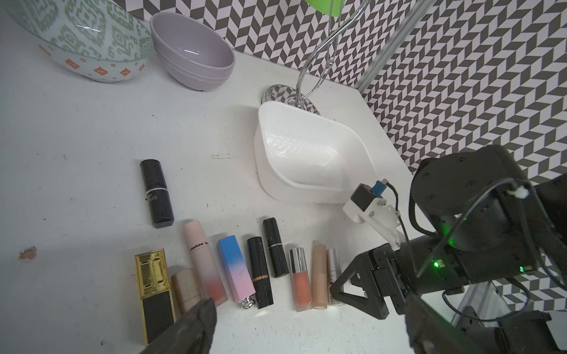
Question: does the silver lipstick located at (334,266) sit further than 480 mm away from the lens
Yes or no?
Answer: no

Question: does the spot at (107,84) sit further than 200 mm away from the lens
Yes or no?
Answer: yes

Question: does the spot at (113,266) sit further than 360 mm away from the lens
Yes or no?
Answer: no

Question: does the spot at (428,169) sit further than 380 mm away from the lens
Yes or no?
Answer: no

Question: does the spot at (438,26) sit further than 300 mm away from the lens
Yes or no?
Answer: yes

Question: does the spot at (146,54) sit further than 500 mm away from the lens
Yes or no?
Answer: no

